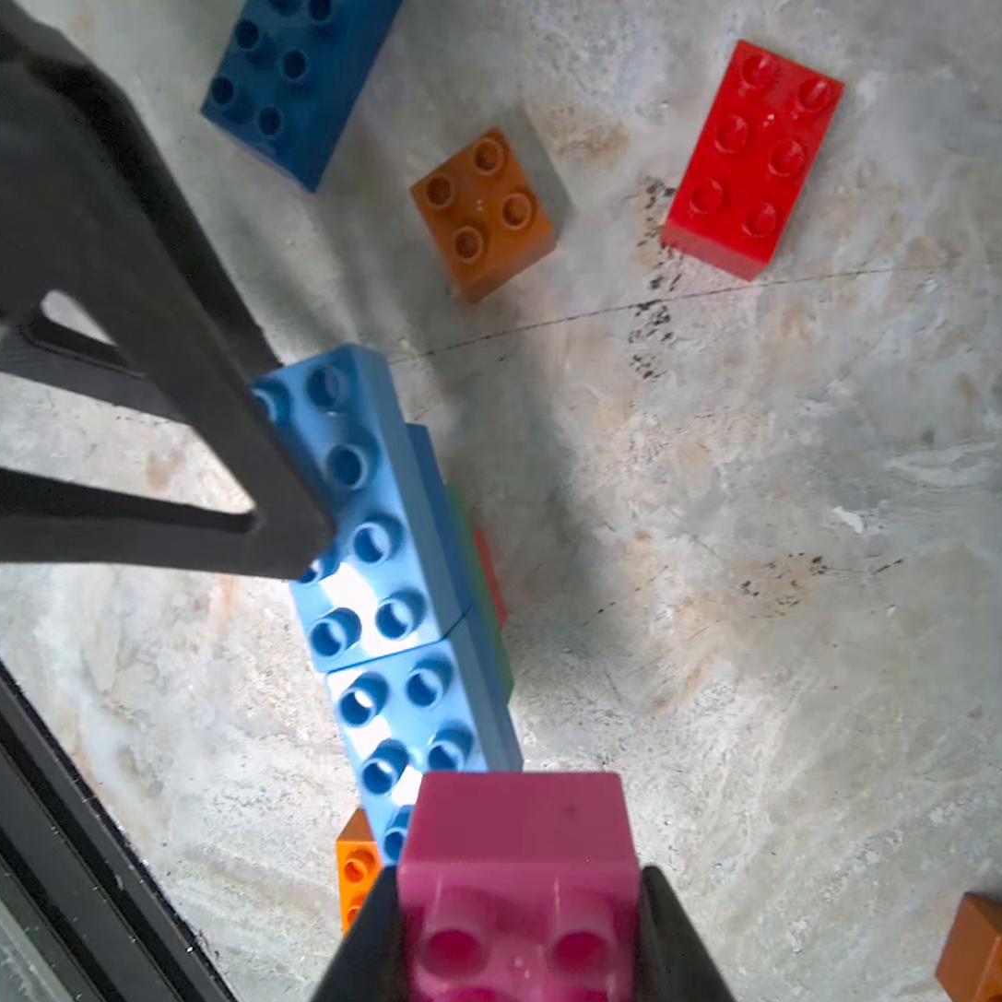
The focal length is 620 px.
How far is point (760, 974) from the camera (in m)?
0.228
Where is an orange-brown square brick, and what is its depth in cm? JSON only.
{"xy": [491, 228], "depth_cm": 18.3}
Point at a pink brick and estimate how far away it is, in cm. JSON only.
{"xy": [516, 873], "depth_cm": 7.8}
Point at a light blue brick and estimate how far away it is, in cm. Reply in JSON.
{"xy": [381, 601], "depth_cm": 14.0}
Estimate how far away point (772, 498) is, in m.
0.205
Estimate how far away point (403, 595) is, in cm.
13.9
